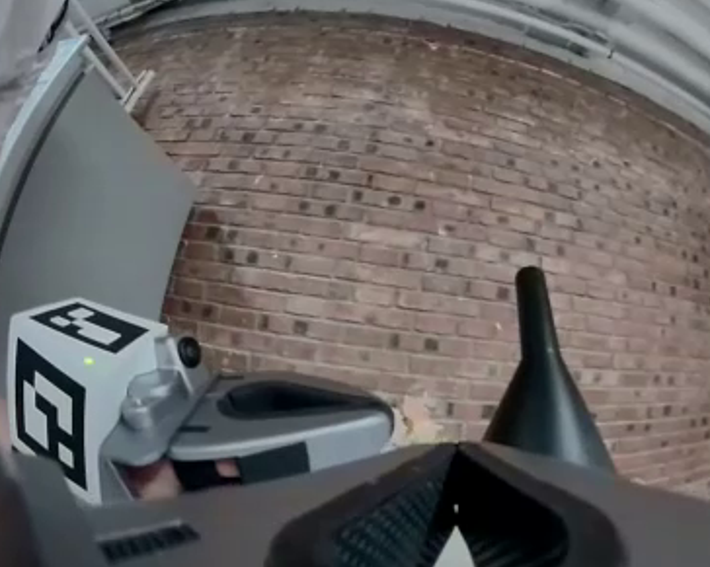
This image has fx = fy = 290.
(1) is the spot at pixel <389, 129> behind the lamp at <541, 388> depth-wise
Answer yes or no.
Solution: yes
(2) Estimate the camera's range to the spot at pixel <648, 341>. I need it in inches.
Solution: Its depth is about 27.0 in.
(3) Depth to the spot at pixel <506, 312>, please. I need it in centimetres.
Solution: Close to 77.8 cm.
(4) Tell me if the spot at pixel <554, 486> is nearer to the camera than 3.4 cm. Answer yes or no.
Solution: no
